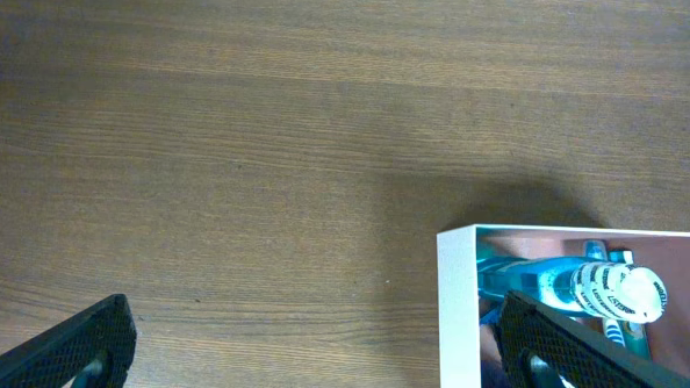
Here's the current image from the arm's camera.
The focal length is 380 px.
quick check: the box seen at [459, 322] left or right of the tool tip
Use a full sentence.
To bring the tool in line with the box seen at [459, 322], nudge it right.
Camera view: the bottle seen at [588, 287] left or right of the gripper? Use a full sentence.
For alignment with the bottle seen at [588, 287], the direction of travel is right.
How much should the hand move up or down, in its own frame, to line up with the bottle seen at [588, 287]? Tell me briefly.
It's 8.6 cm down in the gripper's frame.
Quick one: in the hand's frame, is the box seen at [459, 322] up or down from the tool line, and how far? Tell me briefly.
Move the gripper 17.1 cm down.
